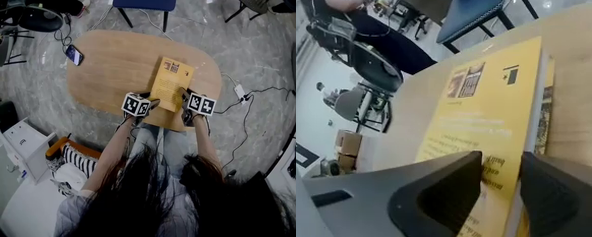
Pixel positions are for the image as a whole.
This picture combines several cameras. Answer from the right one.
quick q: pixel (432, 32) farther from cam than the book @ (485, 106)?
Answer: Yes.
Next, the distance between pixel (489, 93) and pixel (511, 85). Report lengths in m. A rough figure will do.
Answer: About 0.02m.
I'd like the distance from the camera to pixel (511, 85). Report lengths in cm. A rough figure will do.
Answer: About 11cm.
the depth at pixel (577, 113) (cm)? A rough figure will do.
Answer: About 12cm.
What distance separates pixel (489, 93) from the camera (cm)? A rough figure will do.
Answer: About 13cm.
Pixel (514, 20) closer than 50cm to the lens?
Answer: No.
